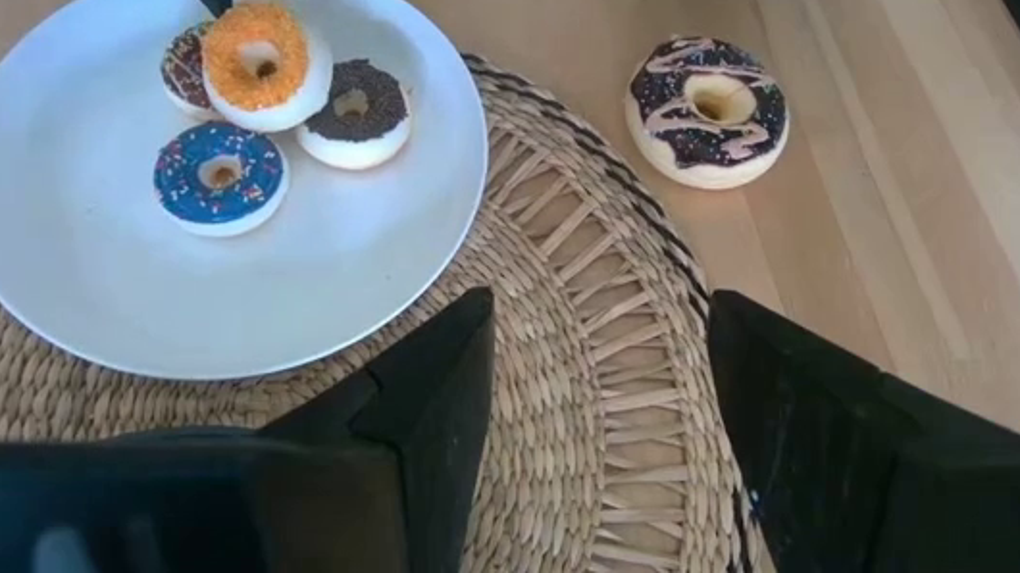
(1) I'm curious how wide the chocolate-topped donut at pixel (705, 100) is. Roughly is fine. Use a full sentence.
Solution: The estimated width of the chocolate-topped donut at pixel (705, 100) is 78 mm.
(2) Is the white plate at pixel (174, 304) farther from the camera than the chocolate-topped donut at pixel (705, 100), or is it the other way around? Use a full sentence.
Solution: Between the white plate at pixel (174, 304) and the chocolate-topped donut at pixel (705, 100), the object deeper in the scene is the chocolate-topped donut.
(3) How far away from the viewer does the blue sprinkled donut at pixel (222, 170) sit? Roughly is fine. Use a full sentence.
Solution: Looking through the camera, the blue sprinkled donut at pixel (222, 170) is about 245 mm away.
